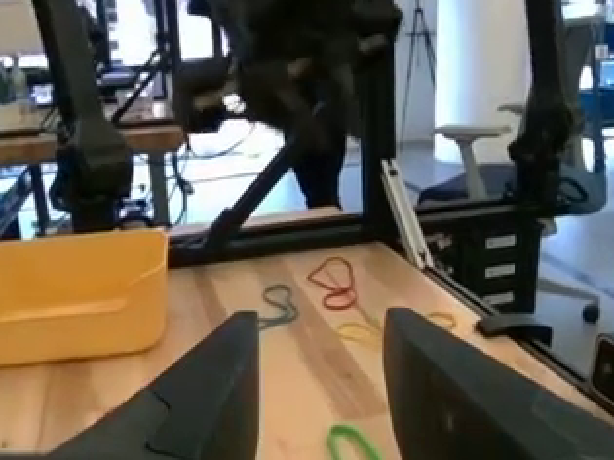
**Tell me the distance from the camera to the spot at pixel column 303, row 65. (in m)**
Roughly 0.48 meters.

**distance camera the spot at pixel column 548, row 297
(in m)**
Approximately 2.81 meters.

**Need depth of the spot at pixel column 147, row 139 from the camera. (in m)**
Around 1.92 meters.

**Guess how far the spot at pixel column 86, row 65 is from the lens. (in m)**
Close to 0.71 meters.

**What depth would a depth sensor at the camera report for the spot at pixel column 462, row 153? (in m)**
Roughly 2.25 meters.

